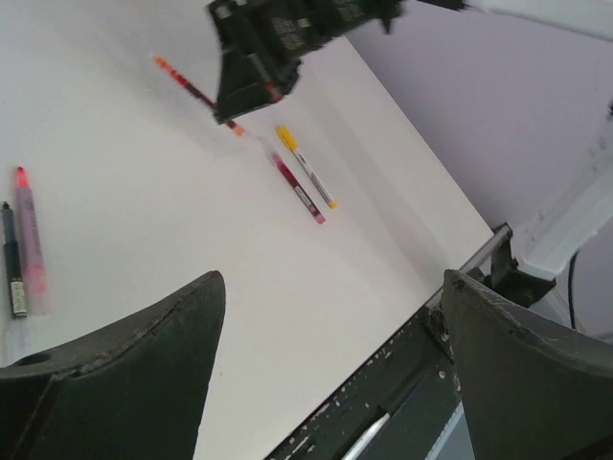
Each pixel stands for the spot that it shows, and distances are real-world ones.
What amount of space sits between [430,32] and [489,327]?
2.800 ft

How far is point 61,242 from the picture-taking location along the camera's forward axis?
0.371 meters

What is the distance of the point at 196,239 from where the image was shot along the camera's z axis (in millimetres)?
441

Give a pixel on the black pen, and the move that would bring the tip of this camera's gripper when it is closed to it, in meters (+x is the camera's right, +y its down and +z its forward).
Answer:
[11, 259], offset (-0.241, 0.005, 0.190)

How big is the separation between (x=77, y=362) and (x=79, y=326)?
0.312 meters

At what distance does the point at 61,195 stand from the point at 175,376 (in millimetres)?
349

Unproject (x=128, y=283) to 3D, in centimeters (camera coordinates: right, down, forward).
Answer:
(-15.9, 4.8, 38.2)

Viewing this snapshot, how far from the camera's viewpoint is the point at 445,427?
1.566 feet

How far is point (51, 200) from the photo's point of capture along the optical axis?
38.5cm

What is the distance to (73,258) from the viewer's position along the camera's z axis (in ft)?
1.210

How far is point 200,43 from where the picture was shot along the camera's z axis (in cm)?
61.0

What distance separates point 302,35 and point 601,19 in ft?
0.777

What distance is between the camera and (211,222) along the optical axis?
46.0 centimetres

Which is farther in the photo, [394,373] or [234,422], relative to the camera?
[394,373]

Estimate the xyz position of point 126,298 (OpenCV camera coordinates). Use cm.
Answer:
(-15.8, 6.1, 37.4)

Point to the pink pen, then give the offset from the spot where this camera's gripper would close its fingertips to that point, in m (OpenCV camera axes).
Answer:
[29,240], offset (-0.235, -0.010, 0.201)

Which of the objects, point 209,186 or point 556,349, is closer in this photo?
point 556,349

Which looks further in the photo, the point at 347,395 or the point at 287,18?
the point at 347,395

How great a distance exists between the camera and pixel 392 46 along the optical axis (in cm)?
87.3
